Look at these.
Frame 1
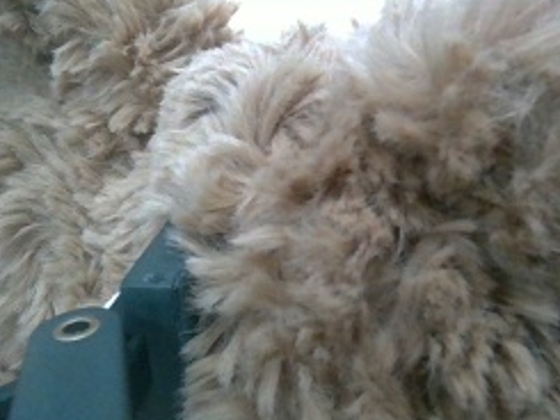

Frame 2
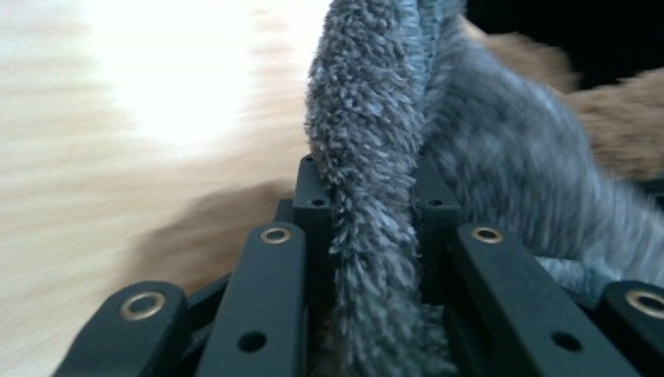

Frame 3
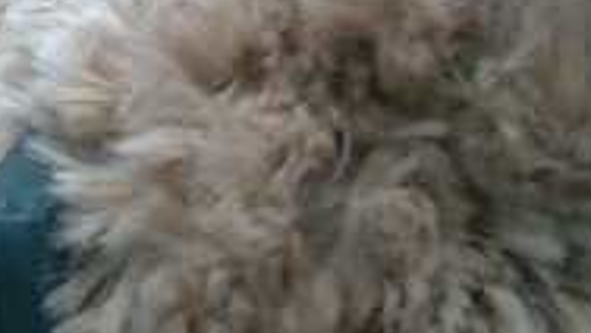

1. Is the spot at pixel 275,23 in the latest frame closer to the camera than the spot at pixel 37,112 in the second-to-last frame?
yep
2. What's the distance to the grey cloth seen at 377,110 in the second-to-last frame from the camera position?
9 cm
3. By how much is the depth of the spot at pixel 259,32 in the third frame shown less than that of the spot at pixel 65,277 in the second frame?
10 cm
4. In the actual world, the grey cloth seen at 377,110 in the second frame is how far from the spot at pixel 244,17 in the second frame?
37 cm
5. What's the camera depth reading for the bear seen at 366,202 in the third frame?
7 cm
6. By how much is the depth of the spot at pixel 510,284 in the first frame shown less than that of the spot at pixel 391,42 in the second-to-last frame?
3 cm
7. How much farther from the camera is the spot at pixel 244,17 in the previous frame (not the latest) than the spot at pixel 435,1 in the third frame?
33 cm
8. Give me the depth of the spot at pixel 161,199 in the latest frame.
7 cm
